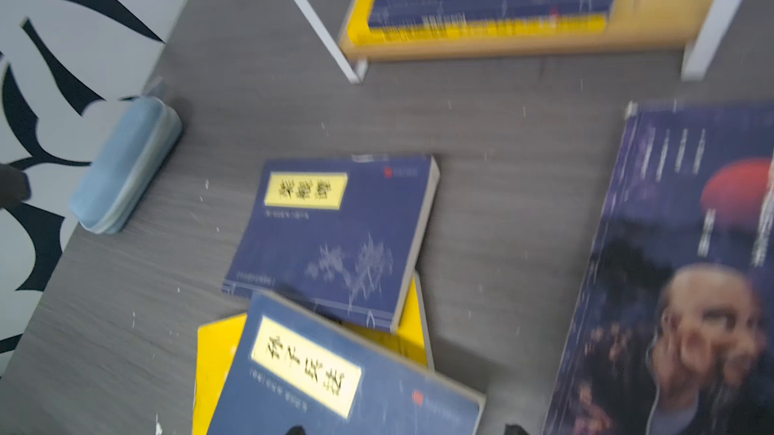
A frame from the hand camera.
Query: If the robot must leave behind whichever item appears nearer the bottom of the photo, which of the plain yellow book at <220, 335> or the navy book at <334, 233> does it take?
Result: the navy book
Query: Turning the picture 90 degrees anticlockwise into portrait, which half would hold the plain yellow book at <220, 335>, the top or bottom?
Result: bottom
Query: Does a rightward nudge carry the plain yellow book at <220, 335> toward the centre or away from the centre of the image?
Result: toward the centre
